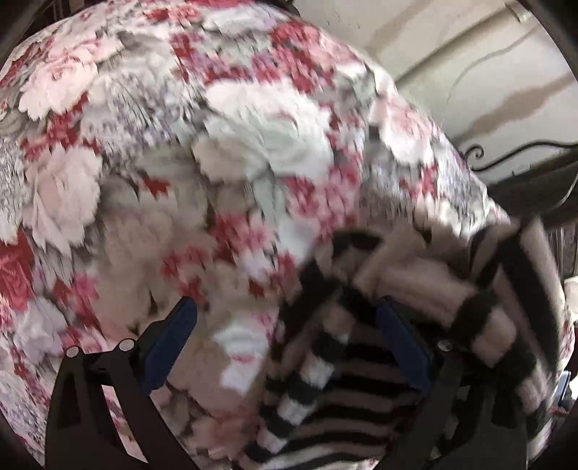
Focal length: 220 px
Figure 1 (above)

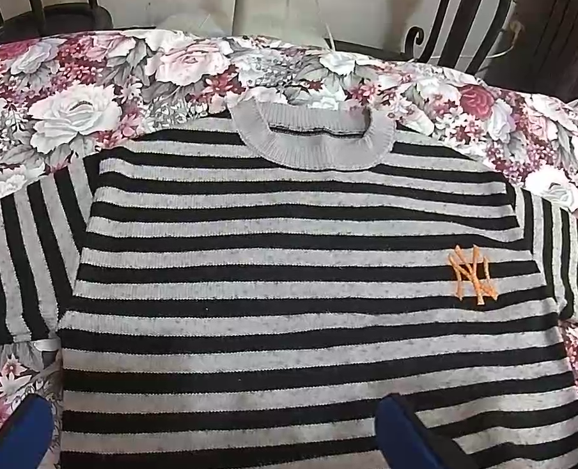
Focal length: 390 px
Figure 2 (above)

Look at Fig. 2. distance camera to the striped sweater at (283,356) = 307 mm.
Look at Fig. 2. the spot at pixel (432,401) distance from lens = 301 mm.
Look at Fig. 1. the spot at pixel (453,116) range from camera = 415 mm.
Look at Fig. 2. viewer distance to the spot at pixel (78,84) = 406 mm.
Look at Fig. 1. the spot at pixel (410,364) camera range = 76 mm.
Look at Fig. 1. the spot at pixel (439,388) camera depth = 49 mm.
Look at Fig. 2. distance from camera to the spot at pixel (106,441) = 238 mm.
